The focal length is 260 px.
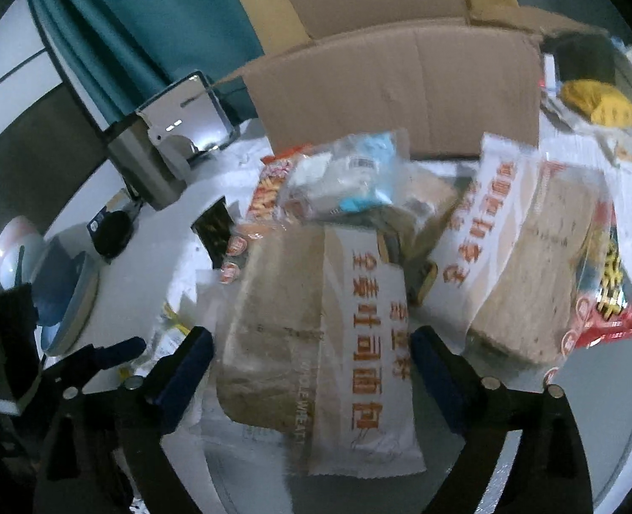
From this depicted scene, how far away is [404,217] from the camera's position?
152 mm

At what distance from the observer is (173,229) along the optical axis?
312mm

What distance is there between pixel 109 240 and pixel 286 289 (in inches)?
15.47

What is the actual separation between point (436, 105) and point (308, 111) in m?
0.110

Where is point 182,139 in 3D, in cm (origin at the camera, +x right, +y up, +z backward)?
(-25.2, 22.3, -41.3)

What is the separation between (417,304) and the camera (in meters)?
0.117

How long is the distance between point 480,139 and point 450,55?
0.076m

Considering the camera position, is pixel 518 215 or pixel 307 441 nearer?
pixel 307 441

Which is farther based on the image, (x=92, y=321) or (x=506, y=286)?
(x=92, y=321)

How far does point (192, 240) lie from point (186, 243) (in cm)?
1.0

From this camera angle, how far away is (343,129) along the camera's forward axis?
0.685 ft

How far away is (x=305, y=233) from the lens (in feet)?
0.478

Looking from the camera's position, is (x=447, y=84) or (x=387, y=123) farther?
(x=387, y=123)

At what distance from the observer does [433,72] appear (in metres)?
0.145

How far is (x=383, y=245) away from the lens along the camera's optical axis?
0.140 m

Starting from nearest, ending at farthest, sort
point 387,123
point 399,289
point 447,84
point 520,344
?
point 520,344 < point 399,289 < point 447,84 < point 387,123

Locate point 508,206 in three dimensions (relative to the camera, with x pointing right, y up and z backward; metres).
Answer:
(0.101, 0.026, -0.107)

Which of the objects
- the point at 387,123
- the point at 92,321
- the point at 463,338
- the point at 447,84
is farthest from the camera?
the point at 92,321

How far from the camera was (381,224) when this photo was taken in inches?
6.12

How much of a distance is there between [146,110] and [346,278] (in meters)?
0.528

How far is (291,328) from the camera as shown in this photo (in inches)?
4.39

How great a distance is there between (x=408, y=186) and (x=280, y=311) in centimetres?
11.2

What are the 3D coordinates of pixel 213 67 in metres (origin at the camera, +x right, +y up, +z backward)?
(-0.203, 0.379, -0.390)
